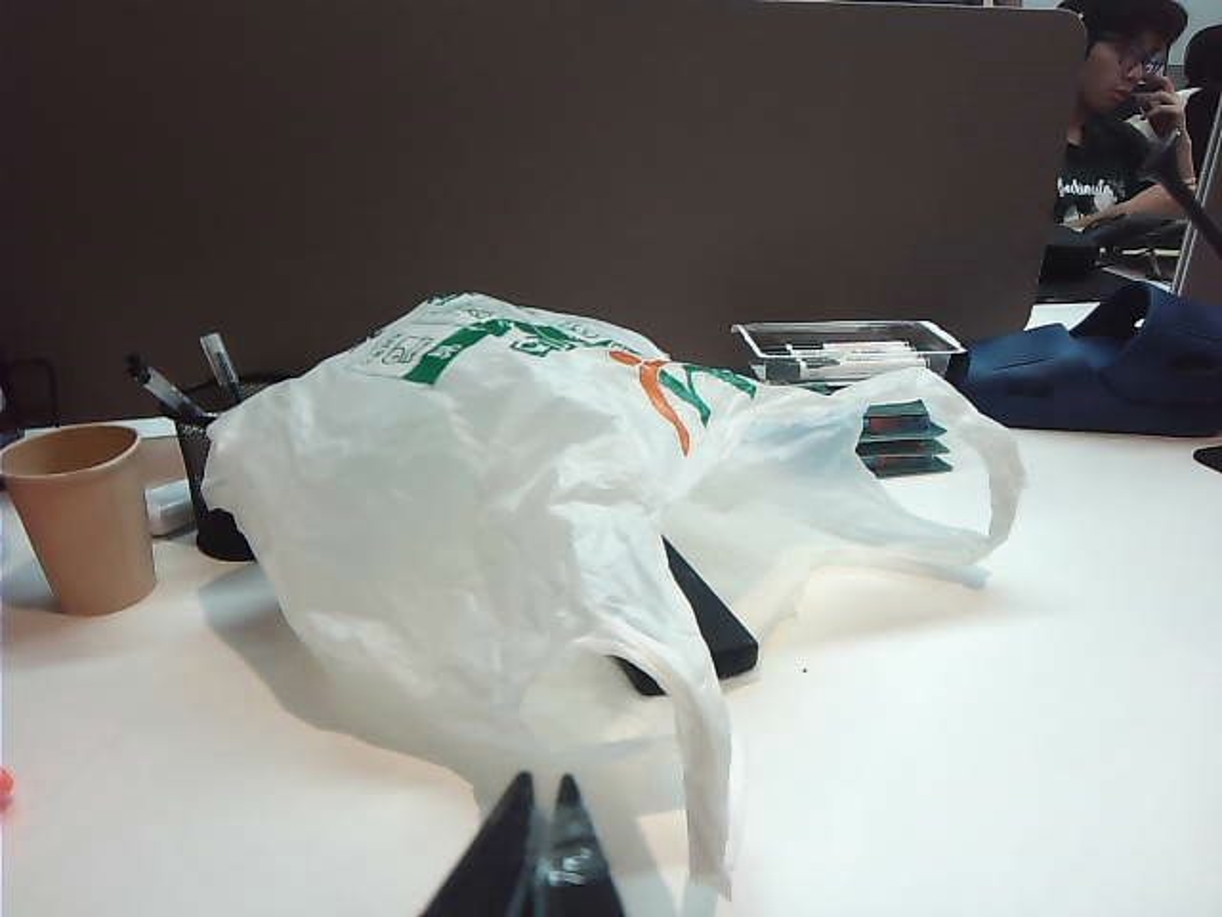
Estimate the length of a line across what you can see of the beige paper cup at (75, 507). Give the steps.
Real span ≈ 11.0 cm
Edges: (66, 428), (88, 614)
Span in the image = √((88 - 66)² + (614 - 428)²) = 187 px
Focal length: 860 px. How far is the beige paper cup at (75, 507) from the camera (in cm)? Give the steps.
Depth = focal length × real span / span in the image = 860 × 11.0 / 187 = 50.6 cm
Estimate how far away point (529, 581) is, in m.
0.345
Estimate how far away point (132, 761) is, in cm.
39.7
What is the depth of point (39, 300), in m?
0.659
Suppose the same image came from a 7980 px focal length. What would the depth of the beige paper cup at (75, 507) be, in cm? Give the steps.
Depth = focal length × real span / span in the image = 7980 × 11.0 / 187 = 469.4 cm
